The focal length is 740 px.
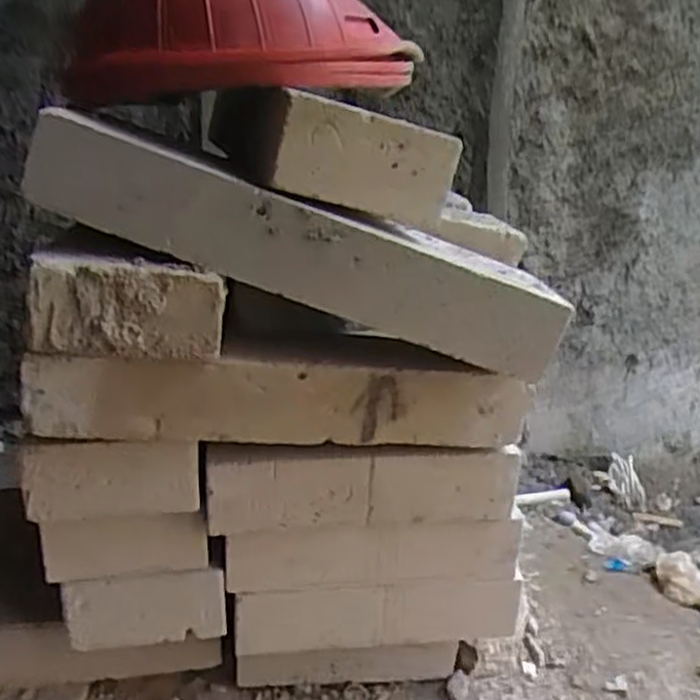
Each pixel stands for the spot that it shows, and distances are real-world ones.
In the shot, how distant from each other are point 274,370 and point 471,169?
4.973 ft

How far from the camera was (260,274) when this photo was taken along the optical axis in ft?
2.59

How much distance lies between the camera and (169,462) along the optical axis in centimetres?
86.3

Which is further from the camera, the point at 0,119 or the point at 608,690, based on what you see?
the point at 0,119

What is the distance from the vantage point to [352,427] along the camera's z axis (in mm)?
885

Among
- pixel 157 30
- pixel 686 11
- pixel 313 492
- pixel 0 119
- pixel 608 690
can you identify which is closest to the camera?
pixel 157 30

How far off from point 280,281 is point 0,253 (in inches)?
56.87

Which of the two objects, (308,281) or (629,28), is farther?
(629,28)

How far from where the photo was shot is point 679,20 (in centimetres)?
207.8

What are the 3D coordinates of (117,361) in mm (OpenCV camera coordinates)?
(-248, 13, 786)

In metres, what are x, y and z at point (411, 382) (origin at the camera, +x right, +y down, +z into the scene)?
(0.073, 0.039, 0.882)

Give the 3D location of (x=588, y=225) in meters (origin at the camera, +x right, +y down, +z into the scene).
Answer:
(0.732, -0.382, 2.256)

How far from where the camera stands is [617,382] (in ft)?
7.85

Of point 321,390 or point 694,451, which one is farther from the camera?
point 694,451

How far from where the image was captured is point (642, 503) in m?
2.34

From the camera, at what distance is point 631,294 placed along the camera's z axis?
7.695ft

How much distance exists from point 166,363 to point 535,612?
81.7 cm

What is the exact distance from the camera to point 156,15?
794mm

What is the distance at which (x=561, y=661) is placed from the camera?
116.4cm

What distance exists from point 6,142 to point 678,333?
6.865 feet

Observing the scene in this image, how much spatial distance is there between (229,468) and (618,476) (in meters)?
1.79

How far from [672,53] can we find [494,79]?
1.799 feet

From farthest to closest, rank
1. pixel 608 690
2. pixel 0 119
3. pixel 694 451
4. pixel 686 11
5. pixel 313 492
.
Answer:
pixel 694 451 > pixel 686 11 > pixel 0 119 > pixel 608 690 > pixel 313 492
